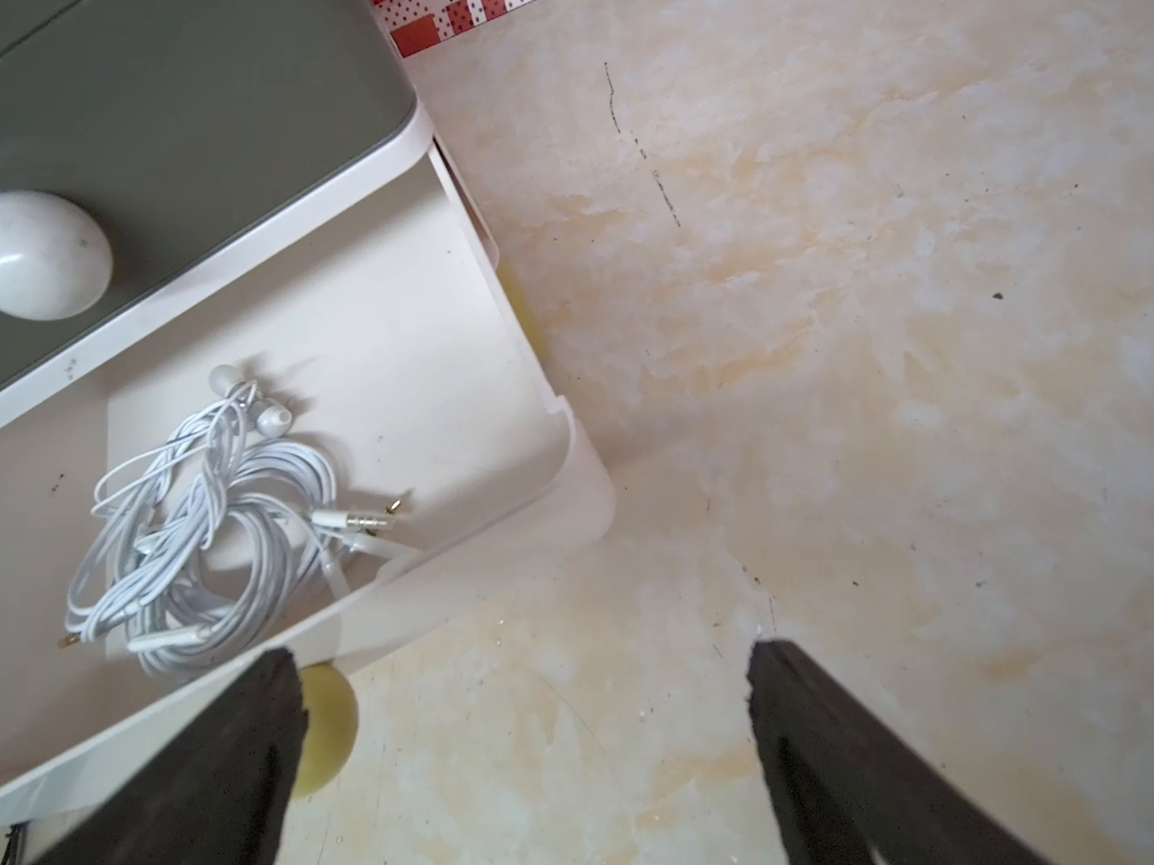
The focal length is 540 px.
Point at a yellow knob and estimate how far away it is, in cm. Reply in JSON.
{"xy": [328, 725], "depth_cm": 13.7}
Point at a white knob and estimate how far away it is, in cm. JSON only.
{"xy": [31, 251], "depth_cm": 12.6}
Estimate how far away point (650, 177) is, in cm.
31.5
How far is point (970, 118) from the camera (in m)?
0.27
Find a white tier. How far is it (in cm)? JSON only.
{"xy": [470, 307], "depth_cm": 21.2}
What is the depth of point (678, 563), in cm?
22.6
